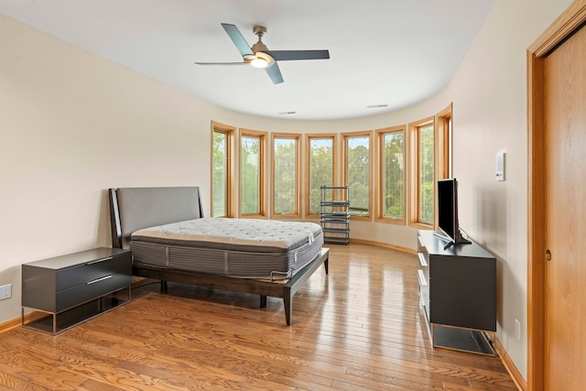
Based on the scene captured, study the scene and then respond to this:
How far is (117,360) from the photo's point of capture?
213 centimetres

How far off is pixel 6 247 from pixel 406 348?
3.48 metres

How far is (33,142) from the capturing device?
277 centimetres

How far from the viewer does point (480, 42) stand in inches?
110

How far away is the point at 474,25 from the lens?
2.69 m

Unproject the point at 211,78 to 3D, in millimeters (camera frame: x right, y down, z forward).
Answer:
(-1099, -1590, 4012)

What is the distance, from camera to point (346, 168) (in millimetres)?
6645

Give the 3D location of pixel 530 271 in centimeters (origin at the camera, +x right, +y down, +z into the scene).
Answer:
(139, 44, 173)

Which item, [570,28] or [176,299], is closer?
[570,28]

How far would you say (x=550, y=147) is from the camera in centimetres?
164

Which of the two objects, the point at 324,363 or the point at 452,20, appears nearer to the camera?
the point at 324,363

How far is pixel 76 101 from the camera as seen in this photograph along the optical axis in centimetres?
315

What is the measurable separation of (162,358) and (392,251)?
4498 millimetres

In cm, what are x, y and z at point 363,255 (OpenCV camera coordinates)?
(129, 108, 536)

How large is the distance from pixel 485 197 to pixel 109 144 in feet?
13.2

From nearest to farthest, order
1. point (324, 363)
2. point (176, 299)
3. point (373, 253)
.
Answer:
1. point (324, 363)
2. point (176, 299)
3. point (373, 253)

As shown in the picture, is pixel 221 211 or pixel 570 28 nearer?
pixel 570 28

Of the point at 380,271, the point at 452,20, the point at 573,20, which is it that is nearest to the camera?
the point at 573,20

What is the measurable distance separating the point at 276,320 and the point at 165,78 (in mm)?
3446

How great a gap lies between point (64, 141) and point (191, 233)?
158 centimetres

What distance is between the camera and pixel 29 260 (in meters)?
2.74

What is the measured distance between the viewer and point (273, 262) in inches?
111

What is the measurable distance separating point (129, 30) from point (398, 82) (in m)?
3.33
